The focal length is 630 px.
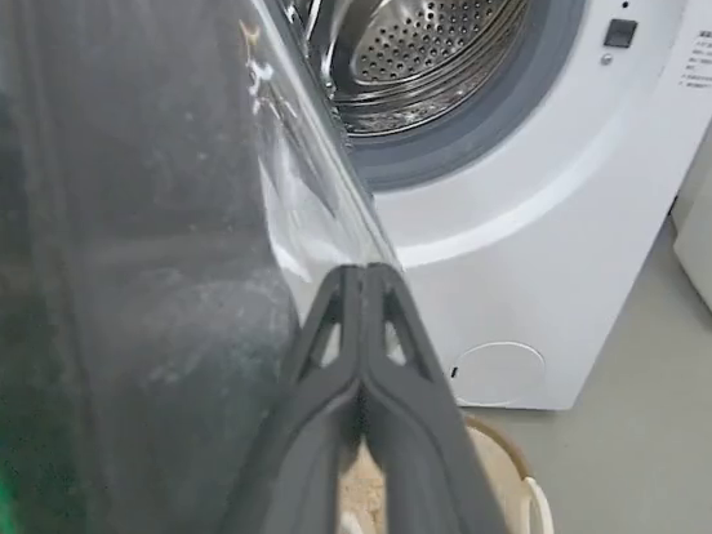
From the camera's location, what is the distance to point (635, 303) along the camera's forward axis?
98.5 cm

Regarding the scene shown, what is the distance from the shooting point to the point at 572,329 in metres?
0.68

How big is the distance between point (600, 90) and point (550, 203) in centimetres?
10.9

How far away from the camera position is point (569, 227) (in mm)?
591

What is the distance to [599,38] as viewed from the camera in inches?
19.53

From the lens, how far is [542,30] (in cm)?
49.5

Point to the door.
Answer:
[71, 185]

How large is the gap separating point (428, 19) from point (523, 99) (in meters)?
0.36

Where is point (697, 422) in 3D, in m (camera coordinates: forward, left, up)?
(0.811, -0.444, -0.204)

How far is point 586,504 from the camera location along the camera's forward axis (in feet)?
2.31

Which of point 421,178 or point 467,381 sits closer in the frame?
point 421,178

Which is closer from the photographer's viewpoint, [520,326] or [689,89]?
[689,89]

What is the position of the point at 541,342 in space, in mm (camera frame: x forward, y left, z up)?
(691, -201, -84)

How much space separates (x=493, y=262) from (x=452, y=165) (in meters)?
0.11

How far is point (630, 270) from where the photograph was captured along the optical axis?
2.053ft

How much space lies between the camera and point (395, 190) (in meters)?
0.59

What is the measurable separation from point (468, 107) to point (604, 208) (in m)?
0.16
